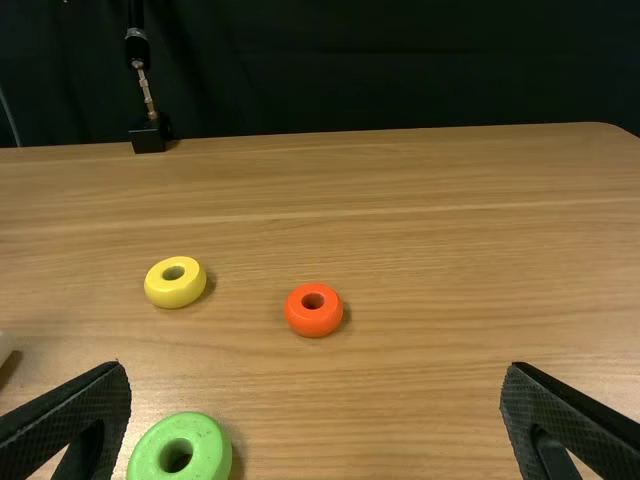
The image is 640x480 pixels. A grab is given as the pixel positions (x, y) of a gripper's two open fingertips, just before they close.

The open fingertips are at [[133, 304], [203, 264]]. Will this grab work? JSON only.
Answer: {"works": true}

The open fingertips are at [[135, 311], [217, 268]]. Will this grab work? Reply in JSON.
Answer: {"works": true}

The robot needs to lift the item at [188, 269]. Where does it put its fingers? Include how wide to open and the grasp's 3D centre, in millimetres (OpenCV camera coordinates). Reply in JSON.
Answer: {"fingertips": [[135, 303], [218, 274]], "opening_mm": 70, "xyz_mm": [-113, 39, 325]}

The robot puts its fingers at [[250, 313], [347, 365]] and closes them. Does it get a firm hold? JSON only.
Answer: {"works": false, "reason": "slips"}

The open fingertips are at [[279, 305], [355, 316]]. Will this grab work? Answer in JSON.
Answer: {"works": true}

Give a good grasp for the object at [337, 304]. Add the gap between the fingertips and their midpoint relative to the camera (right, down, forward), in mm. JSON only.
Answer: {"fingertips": [[271, 319], [357, 315]], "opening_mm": 65, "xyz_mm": [1, 57, 294]}

